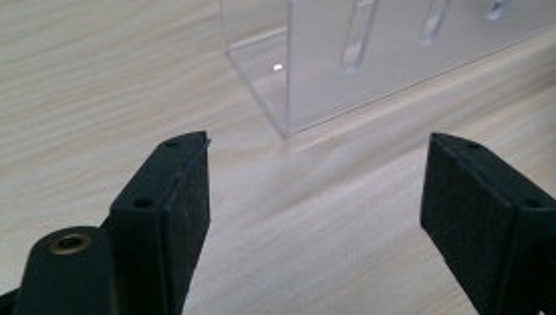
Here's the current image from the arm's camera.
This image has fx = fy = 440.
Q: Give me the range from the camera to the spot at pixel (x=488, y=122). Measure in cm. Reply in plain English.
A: It's roughly 19.6 cm from the lens.
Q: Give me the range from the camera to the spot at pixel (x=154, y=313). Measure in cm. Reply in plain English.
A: It's roughly 8.1 cm from the lens.
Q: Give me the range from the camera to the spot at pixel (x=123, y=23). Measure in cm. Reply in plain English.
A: It's roughly 23.5 cm from the lens.
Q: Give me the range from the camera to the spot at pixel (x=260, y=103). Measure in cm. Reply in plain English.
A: It's roughly 20.2 cm from the lens.
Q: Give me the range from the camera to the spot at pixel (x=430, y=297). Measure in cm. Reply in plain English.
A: It's roughly 15.0 cm from the lens.
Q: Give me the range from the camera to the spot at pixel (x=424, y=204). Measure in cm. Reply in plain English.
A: It's roughly 12.1 cm from the lens.
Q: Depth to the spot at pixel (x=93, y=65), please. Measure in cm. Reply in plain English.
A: About 21.6 cm.
